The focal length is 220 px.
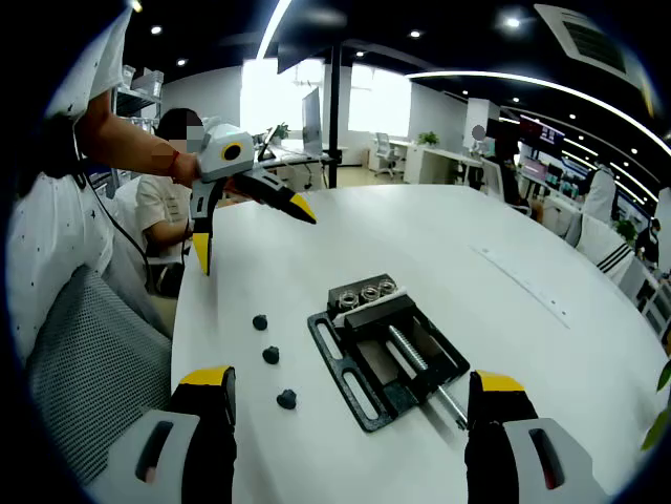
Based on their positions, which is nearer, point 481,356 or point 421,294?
point 481,356

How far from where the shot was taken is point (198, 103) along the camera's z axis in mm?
2521

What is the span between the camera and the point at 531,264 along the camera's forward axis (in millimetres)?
406

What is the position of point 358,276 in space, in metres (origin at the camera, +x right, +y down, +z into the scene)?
(0.020, 0.017, 0.345)

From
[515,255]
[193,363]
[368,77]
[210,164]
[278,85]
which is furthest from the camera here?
[368,77]

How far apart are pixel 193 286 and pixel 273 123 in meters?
4.21

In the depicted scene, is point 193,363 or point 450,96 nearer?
point 193,363

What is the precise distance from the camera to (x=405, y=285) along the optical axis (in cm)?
33.2

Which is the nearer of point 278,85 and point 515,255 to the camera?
point 515,255

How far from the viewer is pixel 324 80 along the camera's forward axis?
3145mm

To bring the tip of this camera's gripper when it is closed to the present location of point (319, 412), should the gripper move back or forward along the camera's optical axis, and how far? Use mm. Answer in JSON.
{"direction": "forward", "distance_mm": 50}

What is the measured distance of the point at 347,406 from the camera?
18.1 cm

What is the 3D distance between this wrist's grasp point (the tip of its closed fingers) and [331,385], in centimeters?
9.6

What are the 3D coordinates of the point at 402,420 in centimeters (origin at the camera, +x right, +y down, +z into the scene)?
(5.3, 14.6, 16.9)

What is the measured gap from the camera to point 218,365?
201mm

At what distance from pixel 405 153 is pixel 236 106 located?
128.03 inches

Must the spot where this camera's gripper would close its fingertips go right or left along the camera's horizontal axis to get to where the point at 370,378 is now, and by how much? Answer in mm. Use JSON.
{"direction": "right", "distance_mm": 20}

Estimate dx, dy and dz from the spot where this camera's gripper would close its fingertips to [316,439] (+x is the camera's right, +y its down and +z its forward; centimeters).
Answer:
(-3.0, 9.2, 2.6)

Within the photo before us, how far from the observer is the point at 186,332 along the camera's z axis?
0.23 metres

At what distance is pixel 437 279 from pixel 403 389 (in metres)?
0.22

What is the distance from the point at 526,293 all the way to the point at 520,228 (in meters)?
0.42

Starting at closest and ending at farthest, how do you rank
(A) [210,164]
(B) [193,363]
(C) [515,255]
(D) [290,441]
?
1. (D) [290,441]
2. (B) [193,363]
3. (A) [210,164]
4. (C) [515,255]

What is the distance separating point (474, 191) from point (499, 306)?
0.84 meters

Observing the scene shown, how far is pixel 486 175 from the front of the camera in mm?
1821

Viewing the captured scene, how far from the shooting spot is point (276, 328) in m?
0.26

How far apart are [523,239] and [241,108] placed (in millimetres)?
4424

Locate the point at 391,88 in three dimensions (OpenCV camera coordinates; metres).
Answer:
(0.989, -3.791, 3.596)
